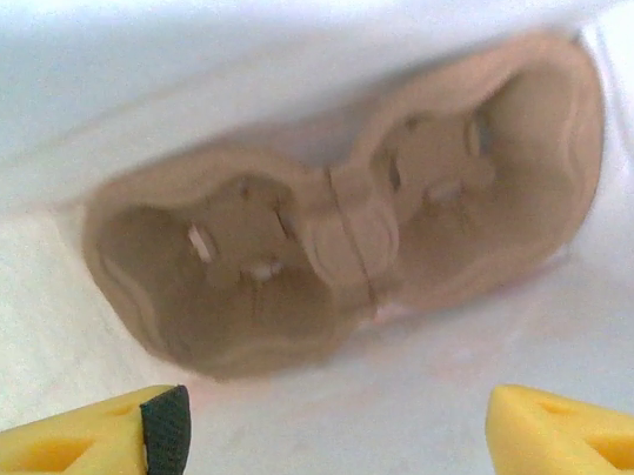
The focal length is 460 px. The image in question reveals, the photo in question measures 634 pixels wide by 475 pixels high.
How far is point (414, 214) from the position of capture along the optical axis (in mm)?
236

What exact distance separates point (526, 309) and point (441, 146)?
10.5cm

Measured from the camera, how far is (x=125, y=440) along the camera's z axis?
69 millimetres

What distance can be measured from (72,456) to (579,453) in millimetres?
76

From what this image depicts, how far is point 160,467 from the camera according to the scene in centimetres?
8.1

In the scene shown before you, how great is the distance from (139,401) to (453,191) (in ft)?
0.62

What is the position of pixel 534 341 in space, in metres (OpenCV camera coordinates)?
(0.122, 0.058, 0.254)

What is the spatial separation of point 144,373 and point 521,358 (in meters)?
0.22

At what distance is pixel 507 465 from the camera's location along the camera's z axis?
0.08 m

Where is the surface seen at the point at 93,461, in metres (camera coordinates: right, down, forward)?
(-0.031, 0.031, 0.063)

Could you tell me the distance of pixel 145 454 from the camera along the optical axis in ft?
0.25

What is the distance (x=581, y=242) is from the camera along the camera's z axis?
24.3cm

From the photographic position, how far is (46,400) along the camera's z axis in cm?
27.7

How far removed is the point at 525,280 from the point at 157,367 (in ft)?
0.70

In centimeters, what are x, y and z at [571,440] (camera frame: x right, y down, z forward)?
(3.7, 2.9, 6.5)

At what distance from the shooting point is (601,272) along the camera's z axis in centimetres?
24.7

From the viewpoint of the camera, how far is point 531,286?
0.25m
